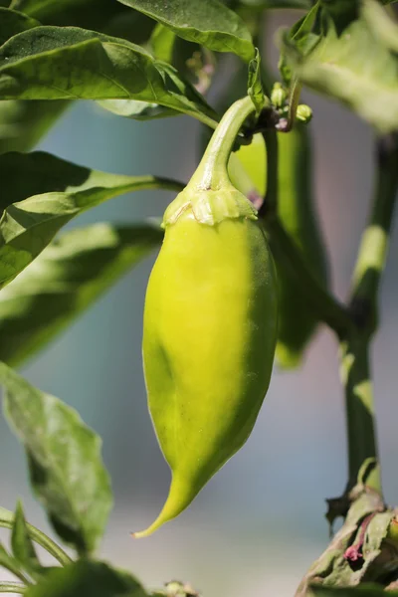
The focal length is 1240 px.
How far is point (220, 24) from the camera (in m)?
0.314
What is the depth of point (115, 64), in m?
0.291
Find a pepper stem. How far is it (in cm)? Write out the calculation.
Pixel: (222, 146)
Edge pixels: (202, 188), (248, 96)
Size in the image = √((248 - 202)² + (188 - 96)²) = 103 px
Physical size ≈ 2.5 cm
Distance = focal length × physical size / size in the image = 1240 × 2.5 / 103 = 30.1 cm
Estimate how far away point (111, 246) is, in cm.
39.6
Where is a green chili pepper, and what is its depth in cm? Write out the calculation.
Pixel: (209, 324)
Edge pixels: (179, 512), (239, 100)
Size in the image = √((239 - 179)² + (512 - 100)²) = 416 px
Physical size ≈ 9.5 cm
Distance = focal length × physical size / size in the image = 1240 × 9.5 / 416 = 28.3 cm
